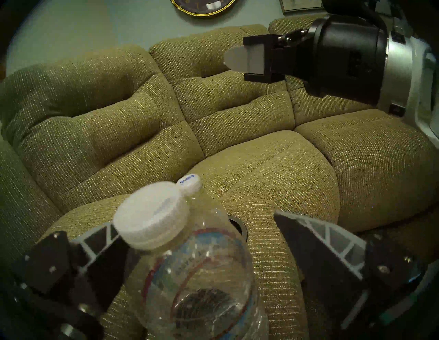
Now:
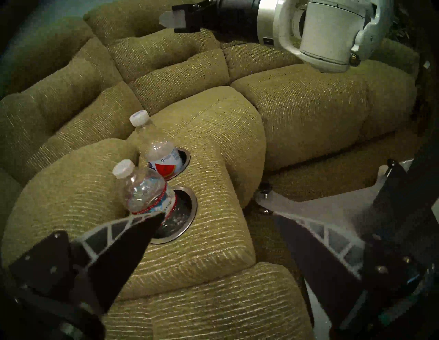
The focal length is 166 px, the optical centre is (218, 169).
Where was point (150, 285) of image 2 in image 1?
out of view
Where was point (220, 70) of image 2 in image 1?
[285, 114]
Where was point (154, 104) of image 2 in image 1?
[212, 145]
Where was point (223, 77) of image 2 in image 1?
[288, 121]
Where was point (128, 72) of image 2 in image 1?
[190, 112]
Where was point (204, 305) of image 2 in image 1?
out of view
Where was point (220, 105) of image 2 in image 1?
[286, 156]
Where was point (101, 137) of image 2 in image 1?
[154, 177]
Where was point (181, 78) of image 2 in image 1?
[242, 121]
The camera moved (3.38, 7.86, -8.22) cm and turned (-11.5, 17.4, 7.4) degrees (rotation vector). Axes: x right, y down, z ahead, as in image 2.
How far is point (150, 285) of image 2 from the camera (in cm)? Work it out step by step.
Same point in image 1: out of view, so can't triangulate
Depth: about 21.2 cm
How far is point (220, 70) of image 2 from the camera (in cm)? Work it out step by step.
Same point in image 1: (285, 114)
Lens distortion: small
With the camera's turn undone = (285, 114) rotated by (11.5, -17.4, -7.4) degrees = (225, 74)
Disparity in x = 225 - 220 = 5 px, too small to triangulate
Depth: about 98.4 cm
